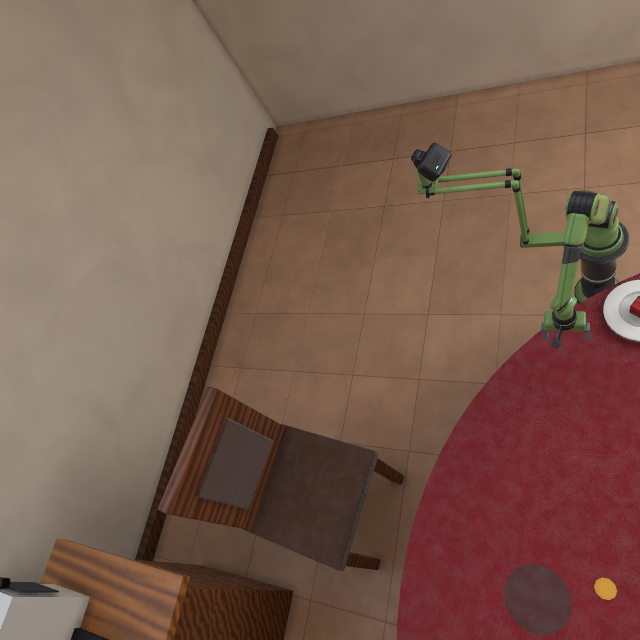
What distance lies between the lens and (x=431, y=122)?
3.52m

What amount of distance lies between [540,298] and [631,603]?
1570mm

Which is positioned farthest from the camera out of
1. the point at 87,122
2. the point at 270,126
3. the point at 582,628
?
the point at 270,126

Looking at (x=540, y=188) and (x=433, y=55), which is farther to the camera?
(x=433, y=55)

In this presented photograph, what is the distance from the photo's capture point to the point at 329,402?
294.2 cm

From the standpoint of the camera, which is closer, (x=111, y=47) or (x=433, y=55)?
(x=111, y=47)

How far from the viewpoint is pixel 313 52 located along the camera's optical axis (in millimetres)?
3461

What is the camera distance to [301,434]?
7.723 feet

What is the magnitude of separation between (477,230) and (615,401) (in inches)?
61.85

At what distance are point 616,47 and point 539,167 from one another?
2.639 ft

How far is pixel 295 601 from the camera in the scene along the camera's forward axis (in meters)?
2.56

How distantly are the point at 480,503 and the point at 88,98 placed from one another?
2.54 meters

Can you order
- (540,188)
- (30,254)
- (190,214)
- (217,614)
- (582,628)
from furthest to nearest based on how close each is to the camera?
(190,214) > (540,188) > (30,254) > (217,614) > (582,628)

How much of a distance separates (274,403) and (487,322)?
1278 millimetres

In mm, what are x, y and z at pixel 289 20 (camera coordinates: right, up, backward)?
(-189, 1858, -3280)

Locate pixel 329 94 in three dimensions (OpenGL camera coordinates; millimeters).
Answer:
(68, 1604, -3761)

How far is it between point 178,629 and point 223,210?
99.49 inches

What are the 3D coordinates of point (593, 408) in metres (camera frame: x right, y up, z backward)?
(0.861, -0.279, -1.665)

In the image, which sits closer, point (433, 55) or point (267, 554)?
point (267, 554)

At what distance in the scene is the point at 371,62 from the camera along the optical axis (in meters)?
3.44

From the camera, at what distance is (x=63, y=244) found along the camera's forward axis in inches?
98.64

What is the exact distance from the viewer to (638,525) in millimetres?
1490

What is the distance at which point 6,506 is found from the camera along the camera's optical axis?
2.27 metres
